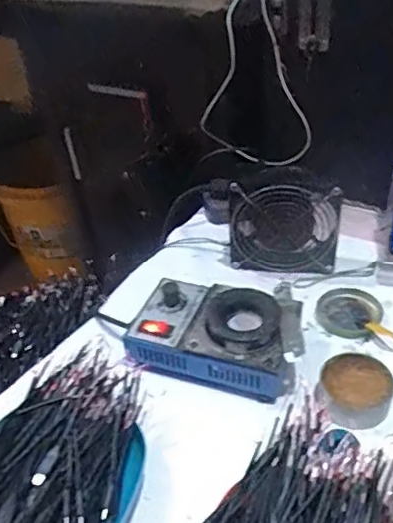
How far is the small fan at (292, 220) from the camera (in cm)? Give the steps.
Edges: (228, 220), (340, 219)
True span: about 12.6 cm
Span in pixels = sqrt((340 - 228)^2 + (220 - 219)^2) = 112 px
Focal length: about 570 px
Depth = focal length * true span / span in pixels = 570 * 12.6 / 112 = 64.1 cm
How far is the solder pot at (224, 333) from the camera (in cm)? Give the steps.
Edges: (140, 309), (303, 354)
True span: about 16.2 cm
Span in pixels = sqrt((303 - 140)^2 + (354 - 309)^2) = 169 px
Depth = focal length * true span / span in pixels = 570 * 16.2 / 169 = 54.6 cm
